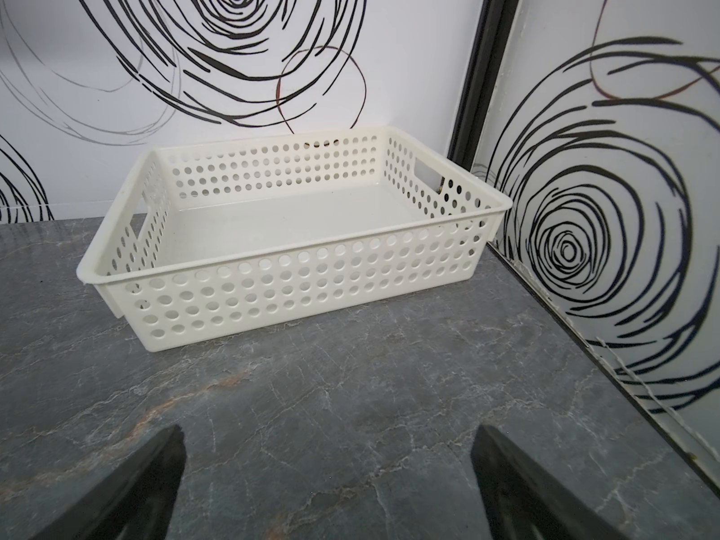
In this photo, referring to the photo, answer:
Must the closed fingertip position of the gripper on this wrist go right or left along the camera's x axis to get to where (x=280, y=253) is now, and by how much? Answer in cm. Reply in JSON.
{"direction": "left", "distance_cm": 5.0}

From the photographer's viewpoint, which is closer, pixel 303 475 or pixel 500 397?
pixel 303 475

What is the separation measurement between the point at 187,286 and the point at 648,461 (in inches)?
12.52

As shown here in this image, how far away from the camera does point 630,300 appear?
11.61 inches

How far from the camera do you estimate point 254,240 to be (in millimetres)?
352

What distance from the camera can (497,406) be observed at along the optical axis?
0.227 metres

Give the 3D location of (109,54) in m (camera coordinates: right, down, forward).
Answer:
(-0.296, -0.238, 0.323)

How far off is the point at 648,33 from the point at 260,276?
13.95 inches

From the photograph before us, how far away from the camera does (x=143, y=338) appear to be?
217 mm

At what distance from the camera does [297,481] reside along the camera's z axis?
0.178 m

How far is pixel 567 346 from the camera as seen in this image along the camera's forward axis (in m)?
0.273

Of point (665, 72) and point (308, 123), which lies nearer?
point (665, 72)

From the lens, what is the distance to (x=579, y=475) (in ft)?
0.649

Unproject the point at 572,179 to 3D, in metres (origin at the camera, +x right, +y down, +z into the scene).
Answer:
(0.217, -0.088, 0.336)

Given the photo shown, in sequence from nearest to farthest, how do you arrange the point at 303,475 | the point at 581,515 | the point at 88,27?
the point at 581,515 < the point at 303,475 < the point at 88,27

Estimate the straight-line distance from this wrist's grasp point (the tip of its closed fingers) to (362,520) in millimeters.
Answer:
108

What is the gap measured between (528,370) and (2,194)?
666 millimetres

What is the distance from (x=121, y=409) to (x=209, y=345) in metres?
0.070

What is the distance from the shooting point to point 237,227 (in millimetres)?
369

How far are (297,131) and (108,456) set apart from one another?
1.300ft

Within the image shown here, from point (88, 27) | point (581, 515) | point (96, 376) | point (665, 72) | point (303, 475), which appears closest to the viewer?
point (581, 515)

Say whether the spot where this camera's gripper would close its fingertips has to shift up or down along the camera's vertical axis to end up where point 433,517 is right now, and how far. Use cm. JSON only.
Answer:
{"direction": "down", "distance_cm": 7.8}

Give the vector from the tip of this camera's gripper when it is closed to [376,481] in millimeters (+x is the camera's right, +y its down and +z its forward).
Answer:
(19, 68, 89)

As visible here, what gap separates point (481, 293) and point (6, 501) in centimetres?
37.6

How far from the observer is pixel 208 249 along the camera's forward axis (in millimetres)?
334

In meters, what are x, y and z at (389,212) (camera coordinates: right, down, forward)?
(0.036, -0.072, 0.410)

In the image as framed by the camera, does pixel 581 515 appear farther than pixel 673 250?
No
